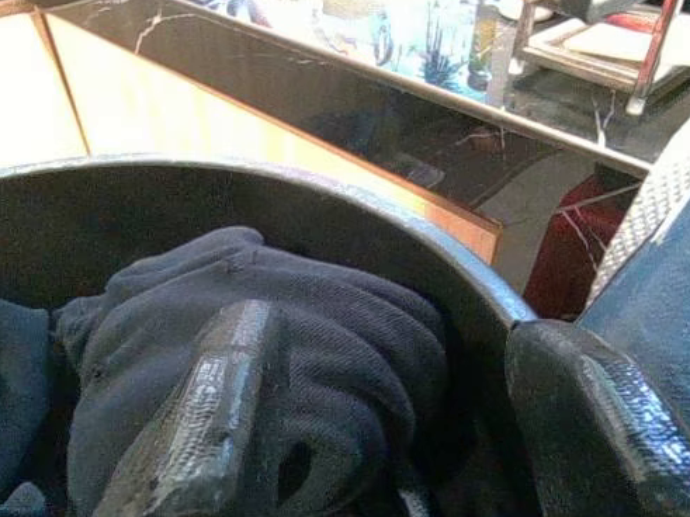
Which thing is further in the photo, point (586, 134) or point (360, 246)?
point (586, 134)

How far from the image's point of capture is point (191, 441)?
63 millimetres

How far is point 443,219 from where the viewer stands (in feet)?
1.881

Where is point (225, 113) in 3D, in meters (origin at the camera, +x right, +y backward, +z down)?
(-0.165, -0.803, -0.201)

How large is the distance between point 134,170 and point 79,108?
108.7 cm

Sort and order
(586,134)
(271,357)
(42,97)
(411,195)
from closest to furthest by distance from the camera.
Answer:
(271,357) < (586,134) < (411,195) < (42,97)

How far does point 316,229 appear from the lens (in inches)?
8.33

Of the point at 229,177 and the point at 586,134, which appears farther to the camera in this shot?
the point at 586,134

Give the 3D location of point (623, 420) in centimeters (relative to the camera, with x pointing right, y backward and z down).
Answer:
(3.2, -6.5, 1.9)

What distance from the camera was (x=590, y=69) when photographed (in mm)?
458

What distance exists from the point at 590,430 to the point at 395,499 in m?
0.102

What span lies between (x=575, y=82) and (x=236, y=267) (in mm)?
398

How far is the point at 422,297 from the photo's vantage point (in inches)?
7.84

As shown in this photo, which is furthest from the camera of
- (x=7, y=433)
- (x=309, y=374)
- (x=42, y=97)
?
(x=42, y=97)

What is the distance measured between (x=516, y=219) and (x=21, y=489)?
1.372 feet

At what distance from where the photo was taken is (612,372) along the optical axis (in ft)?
0.235

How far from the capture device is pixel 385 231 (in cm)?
19.5

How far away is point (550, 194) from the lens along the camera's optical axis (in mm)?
450

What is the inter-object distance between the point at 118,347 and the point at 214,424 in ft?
0.395

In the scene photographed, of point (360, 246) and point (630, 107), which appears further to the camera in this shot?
point (630, 107)

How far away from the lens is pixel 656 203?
1.115 ft

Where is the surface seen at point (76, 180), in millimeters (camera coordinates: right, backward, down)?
(-105, -227, -31)
